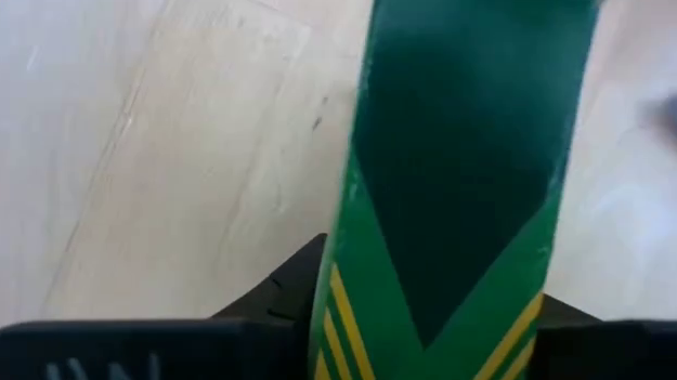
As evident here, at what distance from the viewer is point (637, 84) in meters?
0.116

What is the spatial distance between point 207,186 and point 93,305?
0.055 meters

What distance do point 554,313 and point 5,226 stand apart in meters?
0.155

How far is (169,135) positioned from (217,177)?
0.066 ft

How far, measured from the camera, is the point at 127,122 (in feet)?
0.369

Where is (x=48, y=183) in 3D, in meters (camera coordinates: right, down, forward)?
(-0.093, -0.002, 0.113)

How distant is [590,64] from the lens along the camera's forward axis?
11.5 centimetres

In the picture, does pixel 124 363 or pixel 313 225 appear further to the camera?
pixel 313 225

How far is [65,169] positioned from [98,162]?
1.1 centimetres

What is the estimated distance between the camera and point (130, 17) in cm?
11.0

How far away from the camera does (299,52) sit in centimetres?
11.3

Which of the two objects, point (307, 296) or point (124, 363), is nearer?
point (124, 363)

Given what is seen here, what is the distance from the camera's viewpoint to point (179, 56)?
0.366 feet

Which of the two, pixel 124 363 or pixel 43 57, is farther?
pixel 43 57

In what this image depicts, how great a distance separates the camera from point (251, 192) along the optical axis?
0.115 m

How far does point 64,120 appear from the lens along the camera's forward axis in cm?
11.2

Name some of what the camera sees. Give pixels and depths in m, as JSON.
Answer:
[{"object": "crayon box", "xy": [453, 199], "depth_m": 0.051}]

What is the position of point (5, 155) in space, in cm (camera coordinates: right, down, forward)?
(-10.6, -1.1, 11.2)
